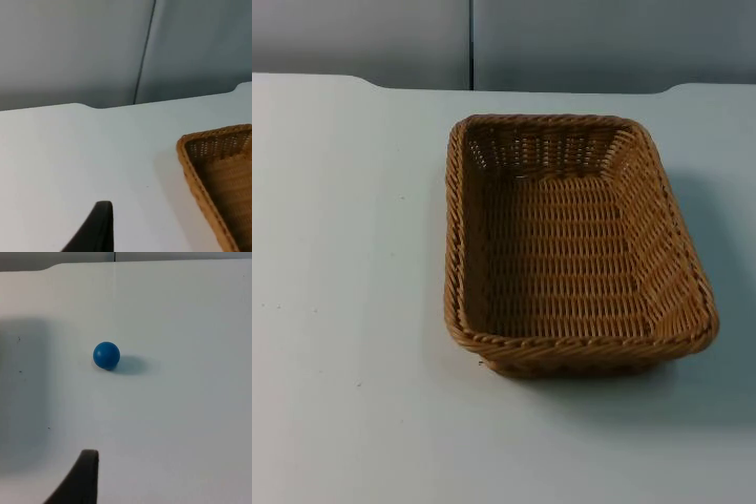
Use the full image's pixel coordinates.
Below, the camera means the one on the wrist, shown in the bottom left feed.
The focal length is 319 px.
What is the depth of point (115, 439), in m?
0.42
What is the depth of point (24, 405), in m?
0.45
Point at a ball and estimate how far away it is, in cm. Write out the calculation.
Pixel: (105, 354)
Edges: (94, 349), (118, 361)
Size in the image = sqrt((118 - 94)^2 + (361 - 349)^2) = 27 px
Real size: about 4.1 cm
Distance from the camera = focal length * real size / size in the image = 319 * 4.1 / 27 = 48.4 cm
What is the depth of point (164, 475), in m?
0.39
